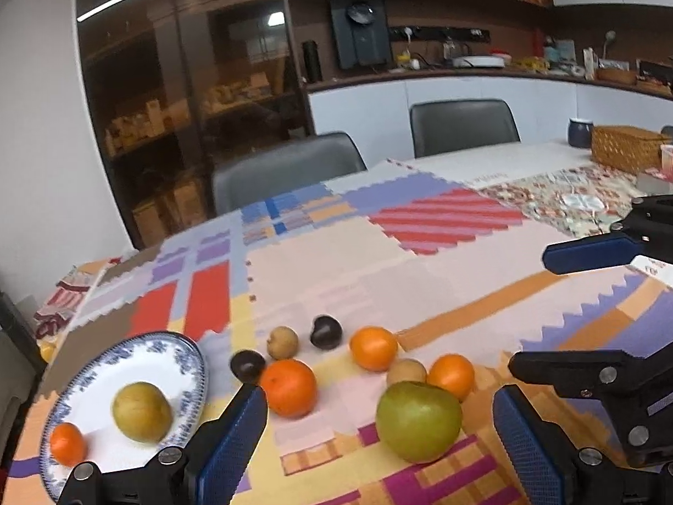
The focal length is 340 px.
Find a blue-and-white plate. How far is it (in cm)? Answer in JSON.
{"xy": [165, 360], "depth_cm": 28.2}
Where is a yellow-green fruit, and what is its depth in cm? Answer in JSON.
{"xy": [140, 409], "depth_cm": 18.8}
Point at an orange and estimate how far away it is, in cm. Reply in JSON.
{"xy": [287, 382], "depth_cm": 21.1}
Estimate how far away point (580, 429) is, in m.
0.178
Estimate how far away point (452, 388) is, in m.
0.201
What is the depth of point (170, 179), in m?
1.133
